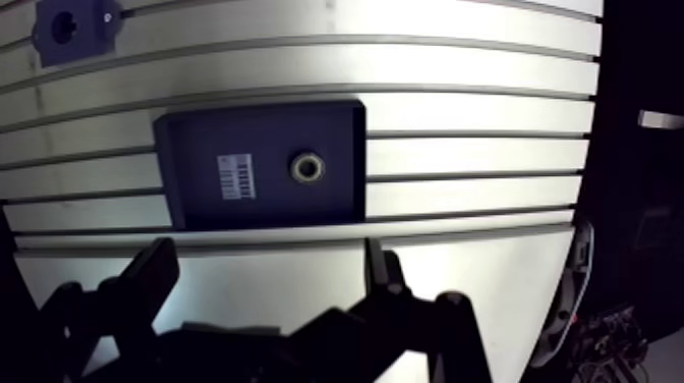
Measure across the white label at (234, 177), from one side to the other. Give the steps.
Real span ≈ 3.6 cm
Edges: (220, 179), (253, 175)
Span in pixels = √((253 - 220)² + (179 - 175)²) = 33 px
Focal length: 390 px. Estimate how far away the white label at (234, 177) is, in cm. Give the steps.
Distance from the camera = focal length × real span / span in pixels = 390 × 3.6 / 33 = 42.5 cm
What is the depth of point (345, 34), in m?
0.36
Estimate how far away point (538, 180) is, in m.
0.44
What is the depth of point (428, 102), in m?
0.39
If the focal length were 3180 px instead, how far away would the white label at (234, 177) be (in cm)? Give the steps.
Distance from the camera = focal length × real span / span in pixels = 3180 × 3.6 / 33 = 346.9 cm
